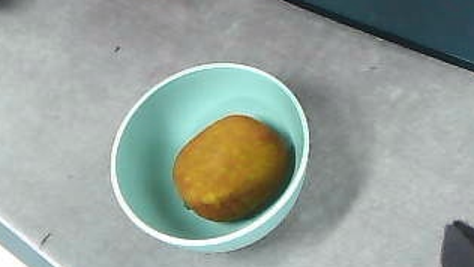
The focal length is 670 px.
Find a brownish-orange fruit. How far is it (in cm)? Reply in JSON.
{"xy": [230, 173], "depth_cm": 39.3}
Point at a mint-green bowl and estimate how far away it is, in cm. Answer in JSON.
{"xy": [206, 92], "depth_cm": 44.1}
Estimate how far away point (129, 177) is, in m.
0.411
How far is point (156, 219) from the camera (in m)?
0.399
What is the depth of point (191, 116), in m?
0.449
